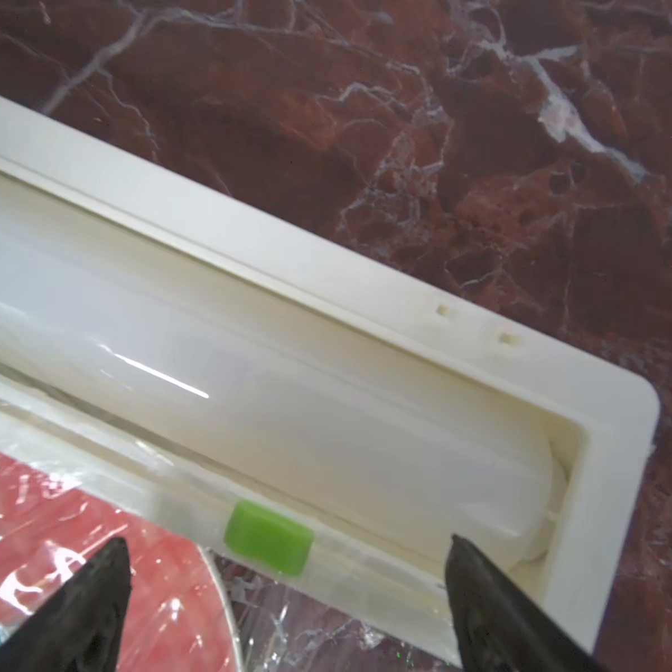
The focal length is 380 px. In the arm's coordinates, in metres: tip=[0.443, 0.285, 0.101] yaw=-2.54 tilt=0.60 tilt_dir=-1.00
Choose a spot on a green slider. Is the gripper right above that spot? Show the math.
Green slider: at (269, 544)
Where the gripper would land: (287, 544)
Error right in the picture: about -0.005 m
Error up in the picture: about 0.000 m
Picture right, in the arm's axes = (cos(yaw), sin(yaw)) = (cos(-2.54), sin(-2.54)) = (-0.824, -0.566)
Picture up, in the arm's axes = (-sin(yaw), cos(yaw)) = (0.566, -0.824)
Move = error right * picture right + error up * picture up = -0.005 * (-0.824, -0.566) + 0.000 * (0.566, -0.824) = (0.004, 0.003) m
Goal = tip + move = (0.443, 0.285) + (0.004, 0.003) = (0.447, 0.288) m
Length of the move = sqrt(0.004^2 + 0.003^2) = 0.005 m
Lined up (within 0.02 m)? 0.005 < 0.02, so yes
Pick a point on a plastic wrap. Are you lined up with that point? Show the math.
Plastic wrap: at (39, 501)
Where the gripper would land: (287, 544)
Error right in the picture: about -0.107 m
Error up in the picture: about -0.007 m, ignoring height (the point only appears above the landing spot because of the viewpoint)
Picture right, in the arm's axes = (cos(yaw), sin(yaw)) = (cos(-2.54), sin(-2.54)) = (-0.824, -0.566)
Picture up, in the arm's axes = (-sin(yaw), cos(yaw)) = (0.566, -0.824)
Move = error right * picture right + error up * picture up = -0.107 * (-0.824, -0.566) + (-0.007) * (0.566, -0.824) = (0.084, 0.066) m
Goal = tip + move = (0.443, 0.285) + (0.084, 0.066) = (0.527, 0.351) m
Length of the move = sqrt(0.084^2 + 0.066^2) = 0.107 m
Lined up (within 0.02 m)? 0.107 >= 0.02, so no
